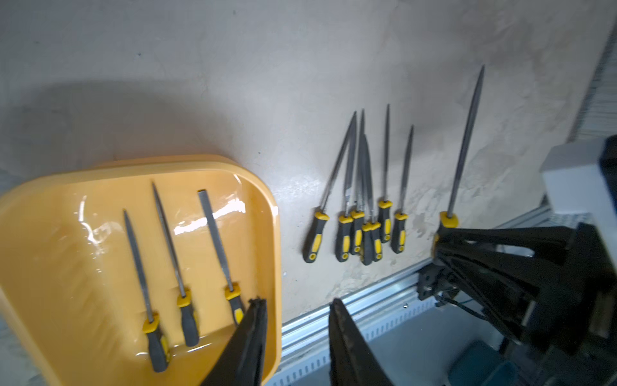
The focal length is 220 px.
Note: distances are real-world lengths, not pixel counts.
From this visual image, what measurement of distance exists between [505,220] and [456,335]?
11.62 inches

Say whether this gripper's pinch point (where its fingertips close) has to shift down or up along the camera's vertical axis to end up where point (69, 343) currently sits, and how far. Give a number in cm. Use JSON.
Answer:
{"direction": "down", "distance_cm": 6.0}

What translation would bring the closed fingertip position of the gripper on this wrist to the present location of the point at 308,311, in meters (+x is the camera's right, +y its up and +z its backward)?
(0.011, -0.121, -0.225)

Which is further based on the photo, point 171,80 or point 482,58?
point 482,58

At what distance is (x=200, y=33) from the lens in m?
0.16

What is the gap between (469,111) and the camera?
0.29 m

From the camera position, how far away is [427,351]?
1.657 ft

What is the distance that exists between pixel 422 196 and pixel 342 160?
15.8cm

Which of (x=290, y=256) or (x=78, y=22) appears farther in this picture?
(x=290, y=256)

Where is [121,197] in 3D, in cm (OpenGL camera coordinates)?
(-14.9, -0.7, -18.0)

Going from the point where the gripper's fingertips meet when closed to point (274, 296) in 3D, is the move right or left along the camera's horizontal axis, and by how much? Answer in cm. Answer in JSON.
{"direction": "left", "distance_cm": 2.3}

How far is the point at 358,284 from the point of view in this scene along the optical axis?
0.34 m

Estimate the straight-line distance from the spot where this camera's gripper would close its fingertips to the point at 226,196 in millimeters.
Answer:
143

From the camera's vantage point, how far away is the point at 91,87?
6.02 inches

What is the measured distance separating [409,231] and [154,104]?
35.8cm

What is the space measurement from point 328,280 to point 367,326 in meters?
0.15

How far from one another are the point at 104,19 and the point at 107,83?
0.04m

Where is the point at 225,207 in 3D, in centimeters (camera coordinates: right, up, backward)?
(-7.5, -1.8, -21.4)

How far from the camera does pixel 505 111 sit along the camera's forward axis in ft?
1.07

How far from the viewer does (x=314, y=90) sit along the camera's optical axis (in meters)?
0.21

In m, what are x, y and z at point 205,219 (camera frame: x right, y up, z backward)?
(-0.093, -0.029, -0.211)

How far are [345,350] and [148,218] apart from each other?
7.73 inches

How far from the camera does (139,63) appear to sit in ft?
0.52

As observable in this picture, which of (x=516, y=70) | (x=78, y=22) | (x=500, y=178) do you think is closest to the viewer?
(x=78, y=22)

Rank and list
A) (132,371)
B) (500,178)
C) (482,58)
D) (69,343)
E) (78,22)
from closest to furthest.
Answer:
1. (78,22)
2. (69,343)
3. (132,371)
4. (482,58)
5. (500,178)

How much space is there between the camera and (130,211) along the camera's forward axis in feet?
0.61

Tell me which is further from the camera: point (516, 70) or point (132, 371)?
point (516, 70)
